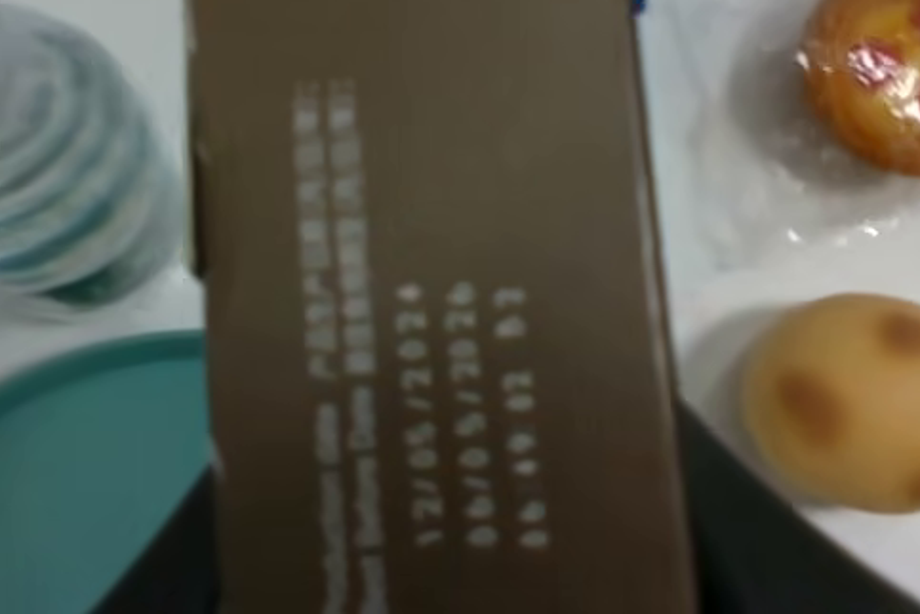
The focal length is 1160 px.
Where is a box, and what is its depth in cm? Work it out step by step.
Pixel: (440, 380)
Opposite edges: (194, 173), (644, 139)
Size in pixels = √((644 - 194)² + (173 - 139)²) = 451 px
Actual size ≈ 3.1 cm
Distance = focal length · actual size / size in pixels = 1160 · 3.1 / 451 = 8.0 cm
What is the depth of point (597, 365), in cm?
7.7
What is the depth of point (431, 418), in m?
0.077
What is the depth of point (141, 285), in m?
0.349
